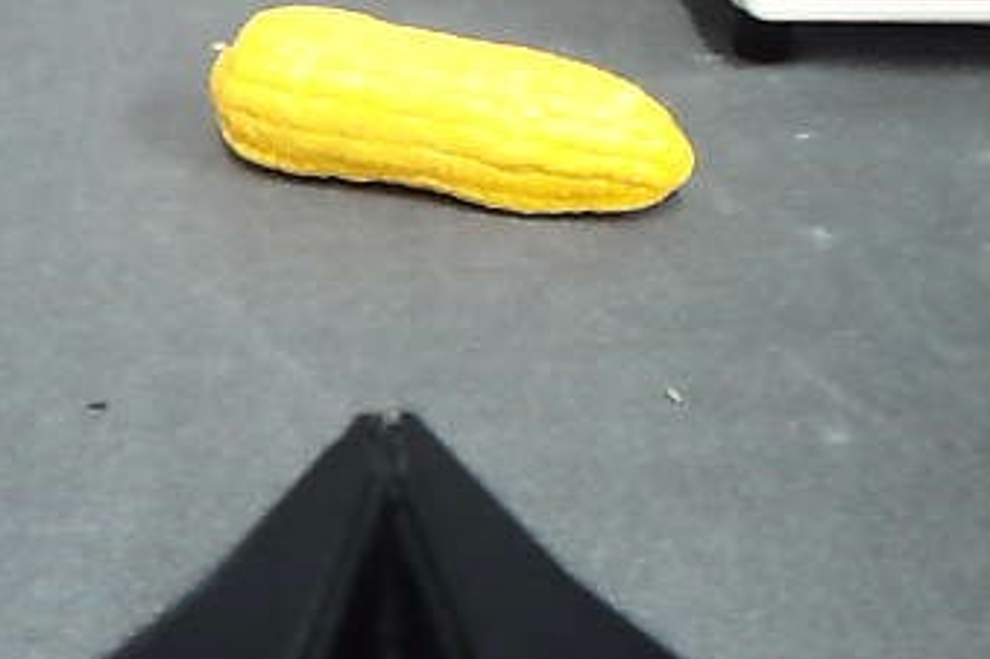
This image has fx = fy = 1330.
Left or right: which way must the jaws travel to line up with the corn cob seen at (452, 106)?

right

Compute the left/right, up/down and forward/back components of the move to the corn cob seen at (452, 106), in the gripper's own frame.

right: 1.7 cm, down: 3.2 cm and forward: 23.4 cm

